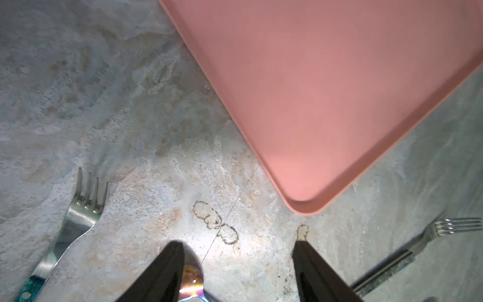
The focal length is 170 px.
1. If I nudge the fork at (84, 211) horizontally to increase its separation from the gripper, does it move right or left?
left
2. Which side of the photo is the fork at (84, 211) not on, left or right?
right
